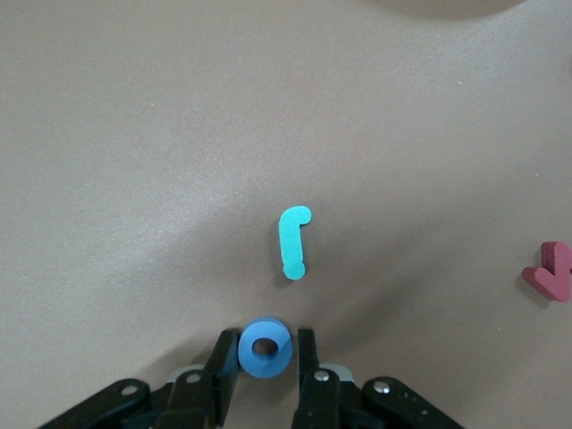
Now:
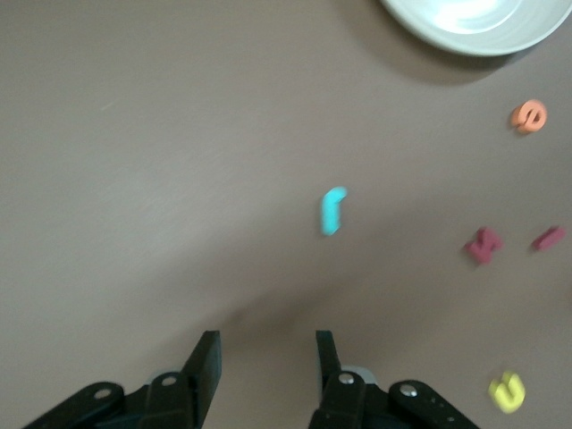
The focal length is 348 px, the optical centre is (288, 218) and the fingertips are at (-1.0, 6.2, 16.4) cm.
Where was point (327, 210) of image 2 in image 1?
[288, 239]
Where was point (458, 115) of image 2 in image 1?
[487, 65]
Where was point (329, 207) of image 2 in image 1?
[292, 235]
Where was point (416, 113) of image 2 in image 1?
[420, 68]
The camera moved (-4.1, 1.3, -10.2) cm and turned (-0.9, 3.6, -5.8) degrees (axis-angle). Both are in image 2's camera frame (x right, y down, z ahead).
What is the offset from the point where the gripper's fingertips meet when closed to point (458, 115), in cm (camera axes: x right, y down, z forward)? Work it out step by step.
In image 1: (487, 65)
Lens distortion: small
Corrected for the turn = (487, 65) rotated by (0.9, -3.6, 5.8) degrees = (474, 83)
Disparity in y = 83 − 115 = -32 px
Pixels from centre = 83 − 218 = -135 px
Depth = (focal length × move down − pixels from centre × move ahead) ÷ disparity = (348 × 1.3 − (-135) × (-10.2)) ÷ (-32) = (452.4 − 1377) ÷ (-32) = -924.6 ÷ (-32) = 28.9 cm
Right of the camera ≈ 14.3 cm
Down from the camera ≈ -8.7 cm
Offset = (right, down, depth) − fingertips = (14.3, -8.7, 28.9) − (-1.0, 6.2, 16.4) = (15.3, -14.9, 12.5) cm
Is that point where the fingertips would close? no
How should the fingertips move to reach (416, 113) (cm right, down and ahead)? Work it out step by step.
In image 1: (420, 68)
Lens distortion: small
Corrected for the turn = (420, 68) rotated by (0.9, -3.6, 5.8) degrees = (411, 78)
Disparity in y = 78 − 113 = -35 px
Pixels from centre = 78 − 218 = -140 px
Depth = (focal length × move down − pixels from centre × move ahead) ÷ disparity = (348 × 1.3 − (-140) × (-10.2)) ÷ (-35) = (452.4 − 1428) ÷ (-35) = -975.6 ÷ (-35) = 27.9 cm
Right of the camera = (x − centre x) × depth ÷ focal length = (416 − 288) × 27.9 ÷ 348 = 10.3 cm
Down from the camera = (y − centre y) × depth ÷ focal length = (113 − 218) × 27.9 ÷ 348 = -8.4 cm
Offset = (right, down, depth) − fingertips = (10.3, -8.4, 27.9) − (-1.0, 6.2, 16.4) = (11.3, -14.6, 11.5) cm
Is that point where the fingertips would close? no
